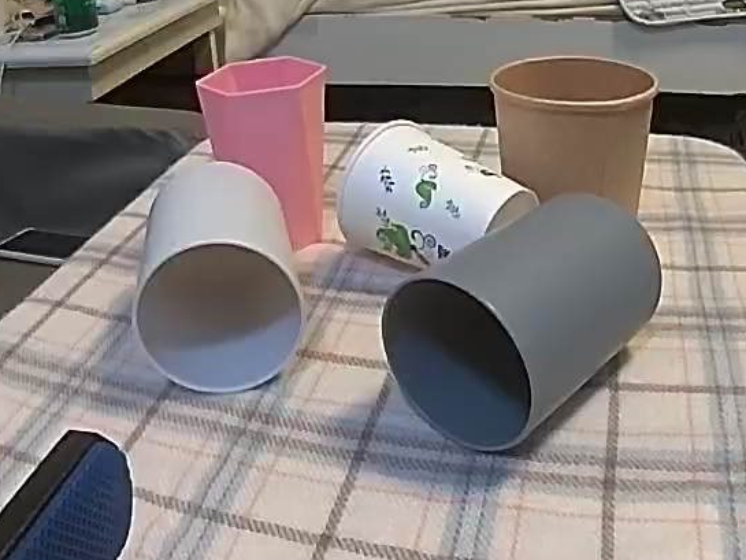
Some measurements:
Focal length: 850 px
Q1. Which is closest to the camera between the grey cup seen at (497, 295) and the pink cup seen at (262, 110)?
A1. grey cup

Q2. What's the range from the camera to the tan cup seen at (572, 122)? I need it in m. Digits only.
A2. 0.409

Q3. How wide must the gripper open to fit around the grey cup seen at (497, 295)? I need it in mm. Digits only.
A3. 65

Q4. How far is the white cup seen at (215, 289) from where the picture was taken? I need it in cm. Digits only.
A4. 36.2

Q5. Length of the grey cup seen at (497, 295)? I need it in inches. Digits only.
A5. 4.5

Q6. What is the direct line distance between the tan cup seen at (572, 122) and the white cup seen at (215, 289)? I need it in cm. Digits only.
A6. 18.6

